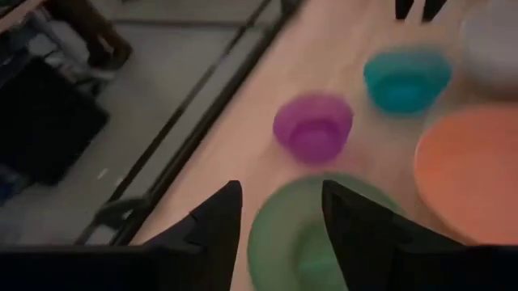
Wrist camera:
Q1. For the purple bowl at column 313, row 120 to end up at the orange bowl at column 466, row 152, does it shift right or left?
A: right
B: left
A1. A

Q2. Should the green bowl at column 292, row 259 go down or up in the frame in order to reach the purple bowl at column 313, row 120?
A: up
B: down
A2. A

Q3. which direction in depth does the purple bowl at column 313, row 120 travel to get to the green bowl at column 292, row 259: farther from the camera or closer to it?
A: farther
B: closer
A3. B

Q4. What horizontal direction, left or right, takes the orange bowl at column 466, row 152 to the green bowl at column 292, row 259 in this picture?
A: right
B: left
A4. B

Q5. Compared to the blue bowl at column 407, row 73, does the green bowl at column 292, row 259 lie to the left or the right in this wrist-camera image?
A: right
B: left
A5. B

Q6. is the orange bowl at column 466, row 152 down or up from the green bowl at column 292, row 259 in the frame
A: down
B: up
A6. B

